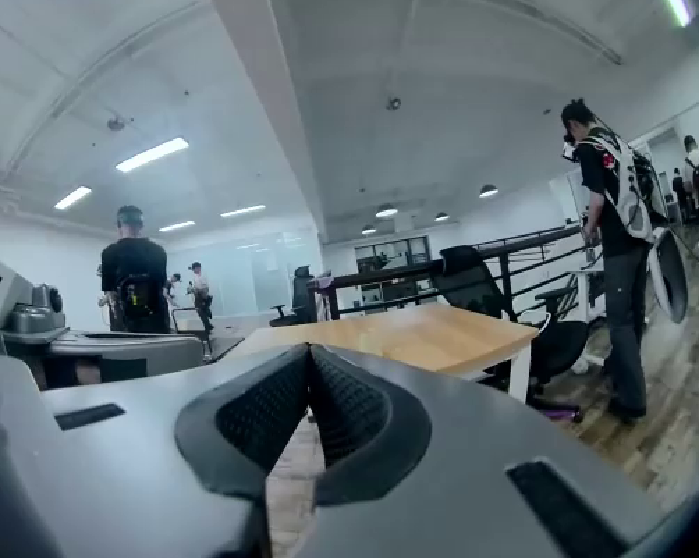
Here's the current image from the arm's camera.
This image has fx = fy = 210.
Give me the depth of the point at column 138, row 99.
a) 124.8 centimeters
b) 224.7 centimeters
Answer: a
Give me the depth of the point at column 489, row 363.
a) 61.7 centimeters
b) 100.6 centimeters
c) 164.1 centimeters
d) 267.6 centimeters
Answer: a
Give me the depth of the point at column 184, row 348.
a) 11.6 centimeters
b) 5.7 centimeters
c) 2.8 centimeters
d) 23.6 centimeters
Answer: a
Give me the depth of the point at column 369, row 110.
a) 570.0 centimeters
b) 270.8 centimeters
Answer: b
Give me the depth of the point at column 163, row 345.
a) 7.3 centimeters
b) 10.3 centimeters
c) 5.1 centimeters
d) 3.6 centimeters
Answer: b
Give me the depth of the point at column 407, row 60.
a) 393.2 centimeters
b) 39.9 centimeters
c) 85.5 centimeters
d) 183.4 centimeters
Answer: d
